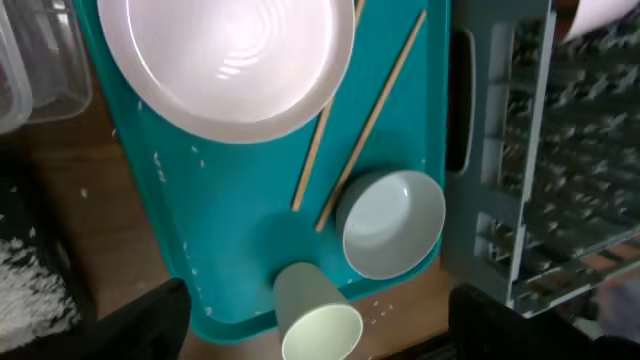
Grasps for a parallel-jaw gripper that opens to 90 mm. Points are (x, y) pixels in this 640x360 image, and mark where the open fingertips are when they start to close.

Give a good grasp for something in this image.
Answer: [[399, 213], [441, 172]]

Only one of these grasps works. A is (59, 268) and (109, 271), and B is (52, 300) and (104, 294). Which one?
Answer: B

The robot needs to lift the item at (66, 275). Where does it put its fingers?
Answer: [[54, 295], [103, 298]]

